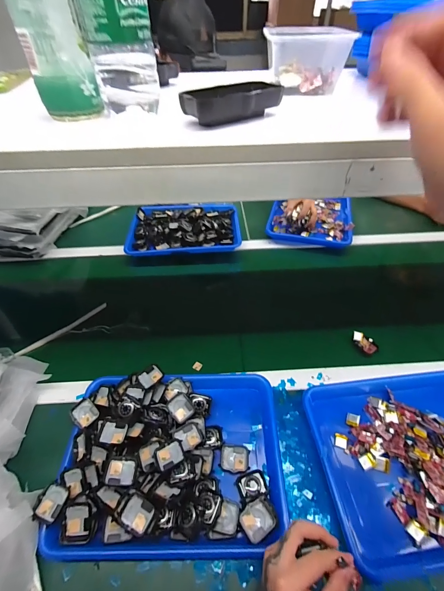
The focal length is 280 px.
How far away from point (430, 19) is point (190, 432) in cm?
51.8

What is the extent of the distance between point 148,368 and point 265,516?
281 millimetres

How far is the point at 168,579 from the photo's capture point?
0.357 metres

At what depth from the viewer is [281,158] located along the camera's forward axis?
11.28 inches

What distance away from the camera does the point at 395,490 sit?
1.355 ft

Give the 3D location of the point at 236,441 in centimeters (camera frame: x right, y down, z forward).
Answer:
(2.5, 24.5, 47.0)

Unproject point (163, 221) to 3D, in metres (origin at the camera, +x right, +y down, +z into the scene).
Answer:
(-0.176, -0.226, 0.856)

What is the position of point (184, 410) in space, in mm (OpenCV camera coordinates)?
(-63, 193, 473)

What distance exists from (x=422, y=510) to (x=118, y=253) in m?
0.814

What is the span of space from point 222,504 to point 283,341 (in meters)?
0.334

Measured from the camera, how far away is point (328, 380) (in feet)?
1.755

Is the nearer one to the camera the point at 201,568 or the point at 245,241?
the point at 201,568

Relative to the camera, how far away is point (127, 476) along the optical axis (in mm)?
402

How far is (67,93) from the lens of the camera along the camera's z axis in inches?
11.45

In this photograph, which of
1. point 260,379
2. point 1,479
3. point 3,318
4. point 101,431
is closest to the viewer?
point 1,479

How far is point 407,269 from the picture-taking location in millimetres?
636

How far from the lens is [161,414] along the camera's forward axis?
462mm

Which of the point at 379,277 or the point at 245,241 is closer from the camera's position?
the point at 379,277

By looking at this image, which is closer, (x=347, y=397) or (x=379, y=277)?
(x=347, y=397)

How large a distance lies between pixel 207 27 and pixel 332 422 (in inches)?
39.18

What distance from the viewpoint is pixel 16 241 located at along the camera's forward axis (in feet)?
2.471

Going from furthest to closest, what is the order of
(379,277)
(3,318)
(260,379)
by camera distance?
1. (3,318)
2. (379,277)
3. (260,379)

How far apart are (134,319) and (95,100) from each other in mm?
441
